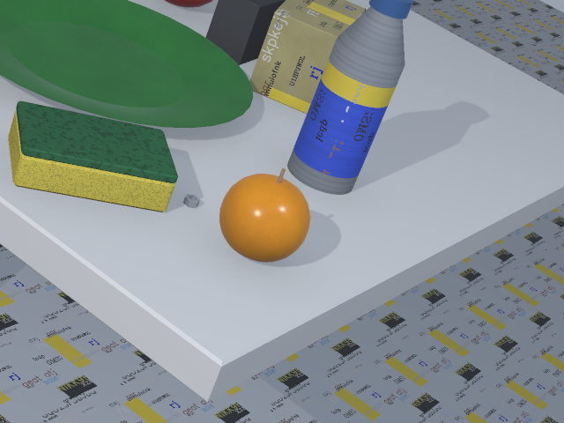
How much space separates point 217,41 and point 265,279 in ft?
1.228

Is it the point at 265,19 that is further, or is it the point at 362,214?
the point at 265,19

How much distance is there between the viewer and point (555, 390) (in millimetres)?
2548

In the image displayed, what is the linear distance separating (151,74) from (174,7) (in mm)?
190

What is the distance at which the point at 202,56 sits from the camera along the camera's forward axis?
3.505 ft

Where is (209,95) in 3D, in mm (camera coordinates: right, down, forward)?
(-59, -94, 1007)

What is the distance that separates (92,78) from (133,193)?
0.186 m

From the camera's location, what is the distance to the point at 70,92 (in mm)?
931

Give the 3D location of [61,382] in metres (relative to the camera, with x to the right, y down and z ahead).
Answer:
(-0.359, 0.279, 2.020)

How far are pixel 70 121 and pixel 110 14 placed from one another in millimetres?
273

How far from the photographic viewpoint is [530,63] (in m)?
4.546

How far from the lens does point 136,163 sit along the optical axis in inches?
32.11

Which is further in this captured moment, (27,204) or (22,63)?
(22,63)

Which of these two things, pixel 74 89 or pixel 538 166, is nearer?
pixel 74 89

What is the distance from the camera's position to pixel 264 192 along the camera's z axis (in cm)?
79.2

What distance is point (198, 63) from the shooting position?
105.7 centimetres

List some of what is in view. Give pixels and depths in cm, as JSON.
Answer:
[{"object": "box", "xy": [300, 48], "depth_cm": 105.0}, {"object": "sponge", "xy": [91, 158], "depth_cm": 80.0}]

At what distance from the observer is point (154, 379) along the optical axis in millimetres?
2115
